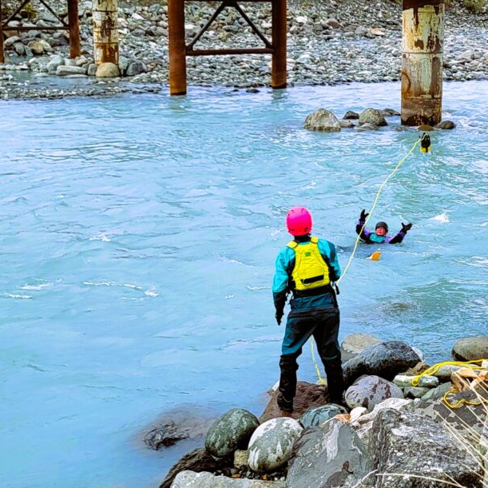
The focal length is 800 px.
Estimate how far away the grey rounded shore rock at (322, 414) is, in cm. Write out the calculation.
Opposite edges: (303, 428), (343, 407)
Physical span: about 34.4 cm
Apparent span = sqrt((343 - 303)^2 + (428 - 407)^2) = 45 px
Depth = focal length * physical span / apparent span = 800 * 34.4 / 45 = 611.6 cm
